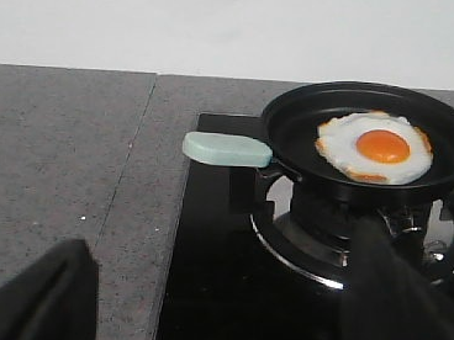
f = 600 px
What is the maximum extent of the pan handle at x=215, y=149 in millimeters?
62
